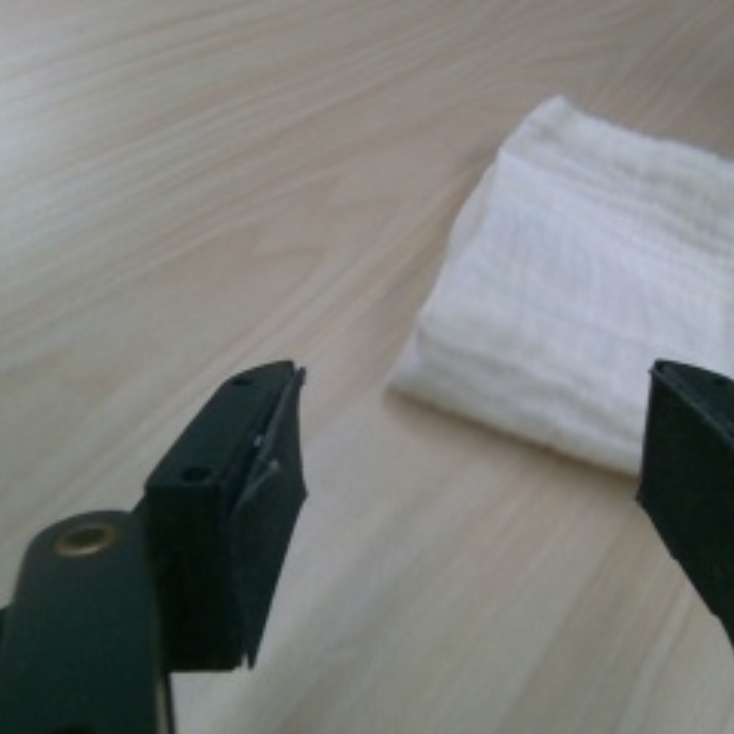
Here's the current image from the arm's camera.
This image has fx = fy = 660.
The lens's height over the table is 16.3 cm.
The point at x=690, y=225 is 2.0 cm above the table.
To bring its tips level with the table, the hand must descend 7.2 cm.
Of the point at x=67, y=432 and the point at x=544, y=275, the point at x=544, y=275 is higher.
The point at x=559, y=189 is 1.7 cm above the table.
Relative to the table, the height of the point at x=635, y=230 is 1.5 cm.
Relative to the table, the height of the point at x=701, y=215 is 2.4 cm.
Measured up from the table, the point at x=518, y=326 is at 2.6 cm.
